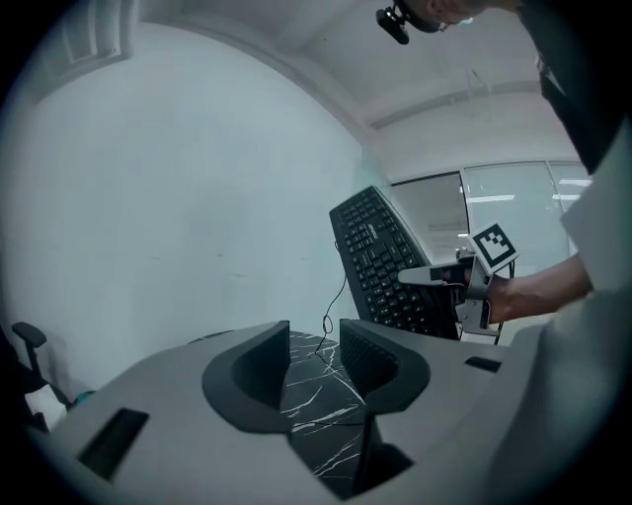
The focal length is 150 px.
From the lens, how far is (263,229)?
30.36 inches

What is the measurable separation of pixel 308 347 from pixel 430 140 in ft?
8.757

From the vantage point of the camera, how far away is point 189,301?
51.9 cm

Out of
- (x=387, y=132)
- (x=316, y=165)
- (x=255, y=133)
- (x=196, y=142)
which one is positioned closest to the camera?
(x=196, y=142)

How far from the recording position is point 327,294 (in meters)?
1.085

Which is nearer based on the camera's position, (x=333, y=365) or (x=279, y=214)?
(x=333, y=365)

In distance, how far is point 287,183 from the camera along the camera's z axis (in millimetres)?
873

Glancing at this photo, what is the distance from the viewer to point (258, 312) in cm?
73.6

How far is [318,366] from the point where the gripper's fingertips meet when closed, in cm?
55.6

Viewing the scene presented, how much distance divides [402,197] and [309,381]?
2.456 meters

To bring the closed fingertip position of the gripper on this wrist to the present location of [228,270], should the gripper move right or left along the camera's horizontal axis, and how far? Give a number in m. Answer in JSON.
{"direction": "left", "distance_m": 0.420}

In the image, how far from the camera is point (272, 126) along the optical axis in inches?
30.54

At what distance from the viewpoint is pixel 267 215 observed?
788 mm

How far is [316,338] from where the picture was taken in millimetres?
742

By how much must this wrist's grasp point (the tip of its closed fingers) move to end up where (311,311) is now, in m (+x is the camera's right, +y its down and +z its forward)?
(-0.033, 0.365, 0.871)

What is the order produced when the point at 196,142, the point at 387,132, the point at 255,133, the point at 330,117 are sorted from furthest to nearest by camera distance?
the point at 387,132, the point at 330,117, the point at 255,133, the point at 196,142

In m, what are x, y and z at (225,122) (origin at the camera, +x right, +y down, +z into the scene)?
(-0.487, -0.698, 0.588)

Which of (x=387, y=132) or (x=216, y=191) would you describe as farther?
(x=387, y=132)

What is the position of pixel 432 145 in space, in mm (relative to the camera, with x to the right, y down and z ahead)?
(1566, -1414, 1442)

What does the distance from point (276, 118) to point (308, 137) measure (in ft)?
0.931

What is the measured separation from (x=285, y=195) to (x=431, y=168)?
1910 millimetres

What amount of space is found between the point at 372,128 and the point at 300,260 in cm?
260.9

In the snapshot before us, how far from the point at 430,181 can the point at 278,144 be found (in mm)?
1939

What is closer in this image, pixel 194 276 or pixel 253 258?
pixel 194 276

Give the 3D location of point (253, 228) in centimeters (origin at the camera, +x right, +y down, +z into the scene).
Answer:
(-32.1, -11.5, 73.5)

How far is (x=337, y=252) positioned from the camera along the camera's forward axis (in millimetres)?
1175

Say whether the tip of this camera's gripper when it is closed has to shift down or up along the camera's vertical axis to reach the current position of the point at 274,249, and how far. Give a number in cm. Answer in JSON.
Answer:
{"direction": "up", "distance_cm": 6.2}
